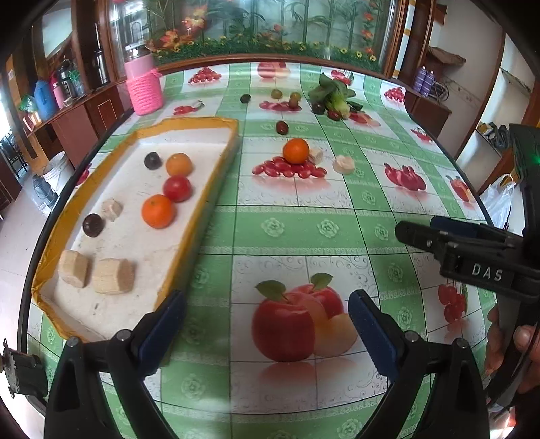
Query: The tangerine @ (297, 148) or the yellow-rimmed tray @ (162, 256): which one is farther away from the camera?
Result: The tangerine
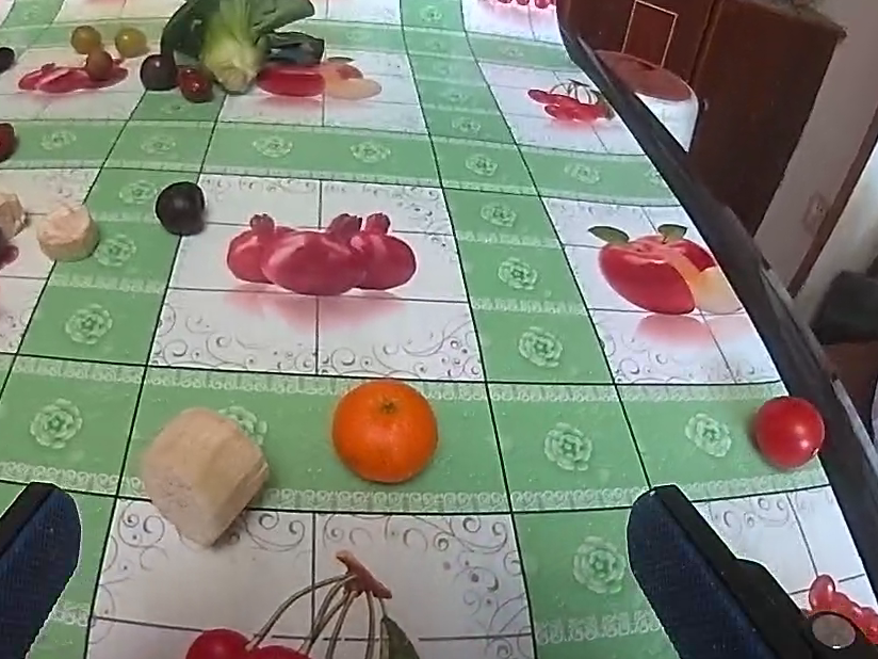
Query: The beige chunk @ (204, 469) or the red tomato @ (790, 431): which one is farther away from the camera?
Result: The red tomato
